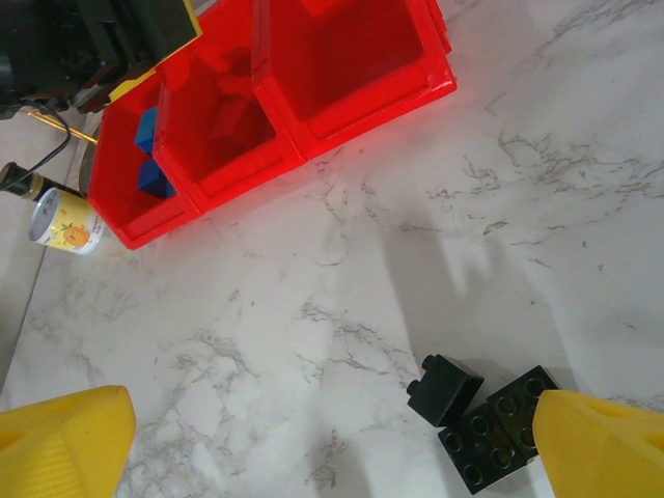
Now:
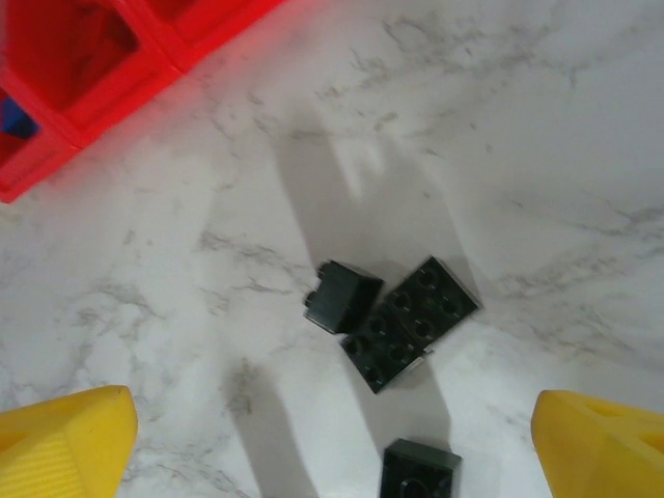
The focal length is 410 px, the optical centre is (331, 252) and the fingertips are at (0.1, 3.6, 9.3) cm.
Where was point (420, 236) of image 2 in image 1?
[523, 340]
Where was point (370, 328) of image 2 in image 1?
[473, 427]
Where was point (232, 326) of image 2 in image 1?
[325, 396]
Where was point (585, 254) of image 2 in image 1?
out of view
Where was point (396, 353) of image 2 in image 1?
[498, 456]
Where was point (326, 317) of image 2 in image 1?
[429, 409]
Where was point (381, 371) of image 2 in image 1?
[482, 473]
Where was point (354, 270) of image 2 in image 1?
[460, 367]
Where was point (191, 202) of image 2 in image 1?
[297, 273]
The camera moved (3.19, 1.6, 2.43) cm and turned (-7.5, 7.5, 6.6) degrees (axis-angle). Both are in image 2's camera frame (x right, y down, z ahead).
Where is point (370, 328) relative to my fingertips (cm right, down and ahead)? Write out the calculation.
In image 1: (473, 427)
Lens distortion: small
Without the rotation = (473, 427) rotated by (7.5, -7.5, -6.6) degrees = (425, 349)
Disparity in x = 425 - 370 = 55 px
Pixels from centre = 425 - 331 = 94 px
Depth = (focal length × move right - pixels from centre × move ahead) / disparity = (410 × 3.19 - 94 × 2.43) / 55 = (1307.9 - 228.42) / 55 = 1079.48 / 55 = 19.6 cm
Right of the camera = (x - centre x) × depth / focal length = (370 - 331) × 19.6 / 410 = 1.9 cm
Down from the camera = (y - centre y) × depth / focal length = (328 - 252) × 19.6 / 410 = 3.6 cm
From the fingertips = (right, down, depth) - fingertips = (1.9, 3.6, 19.6) - (0.1, 3.6, 9.3) = (1.8, 0.0, 10.3) cm
Between the fingers? no
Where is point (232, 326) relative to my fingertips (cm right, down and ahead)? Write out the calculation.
In image 1: (325, 396)
Lens distortion: small
Without the rotation = (325, 396) rotated by (7.5, -7.5, -6.6) degrees = (285, 342)
Disparity in x = 285 - 232 = 53 px
Pixels from centre = 285 - 331 = -46 px
Depth = (focal length × move right - pixels from centre × move ahead) / disparity = (410 × 3.19 - (-46) × 2.43) / 53 = (1307.9 - (-111.78)) / 53 = 1419.68 / 53 = 26.8 cm
Right of the camera = (x - centre x) × depth / focal length = (232 - 331) × 26.8 / 410 = -6.5 cm
Down from the camera = (y - centre y) × depth / focal length = (326 - 252) × 26.8 / 410 = 4.8 cm
From the fingertips = (right, down, depth) - fingertips = (-6.5, 4.8, 26.8) - (0.1, 3.6, 9.3) = (-6.6, 1.2, 17.5) cm
Between the fingers? no
